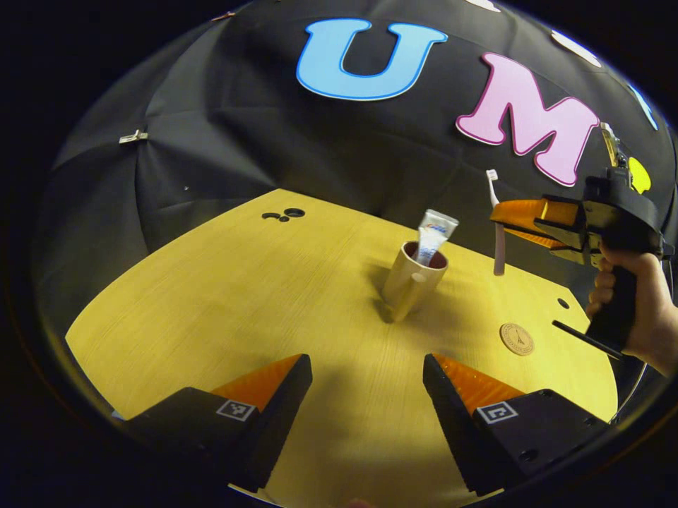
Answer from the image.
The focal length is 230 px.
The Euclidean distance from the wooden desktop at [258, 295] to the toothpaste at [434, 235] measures 0.266m.
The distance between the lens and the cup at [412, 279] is 0.260m.
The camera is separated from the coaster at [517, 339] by 0.289m.
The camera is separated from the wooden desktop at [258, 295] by 0.307m.
